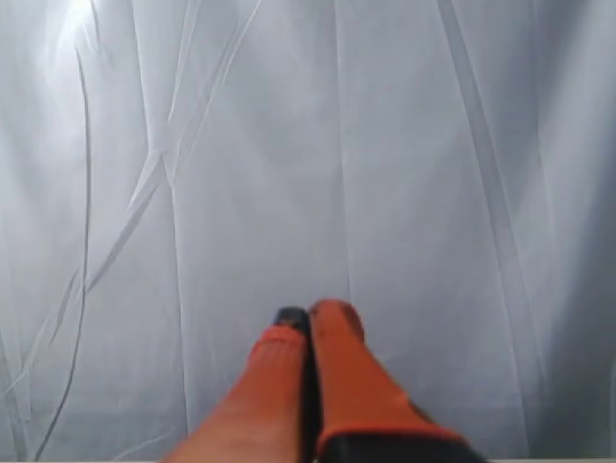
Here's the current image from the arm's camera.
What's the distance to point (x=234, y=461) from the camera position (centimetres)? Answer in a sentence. Its depth is about 6.8 centimeters.
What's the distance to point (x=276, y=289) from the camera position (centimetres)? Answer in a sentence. Its depth is about 82.2 centimeters.
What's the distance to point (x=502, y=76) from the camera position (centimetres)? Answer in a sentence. Its depth is about 74.0 centimeters.
